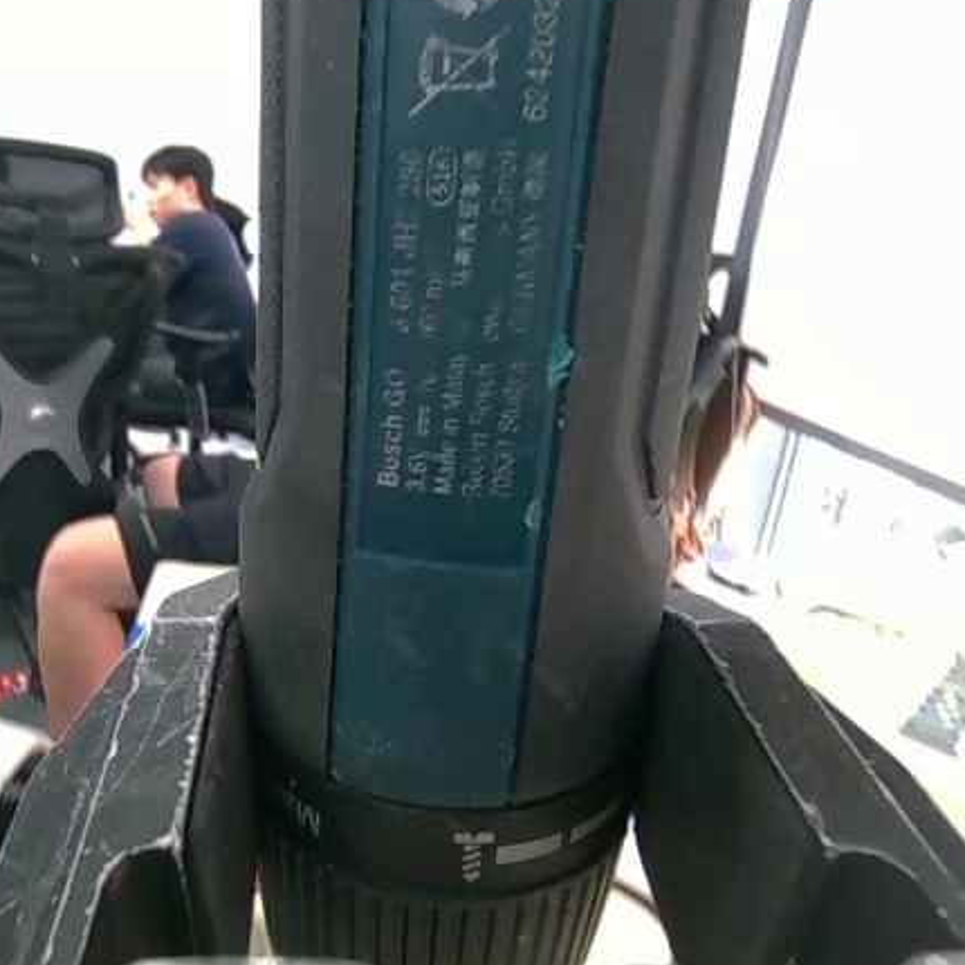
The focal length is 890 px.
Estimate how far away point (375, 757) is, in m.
0.073
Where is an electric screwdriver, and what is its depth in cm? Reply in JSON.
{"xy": [494, 140], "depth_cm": 5.8}
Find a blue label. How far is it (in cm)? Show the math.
Position in the image: (485, 54)
Edge pixels: (355, 376), (559, 388)
Apparent size = sqrt((559 - 355)^2 + (388 - 376)^2) = 204 px
Physical size ≈ 1.4 cm
Depth = focal length * physical size / apparent size = 890 * 1.4 / 204 = 6.1 cm
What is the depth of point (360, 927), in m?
0.081
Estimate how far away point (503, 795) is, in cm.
7.3
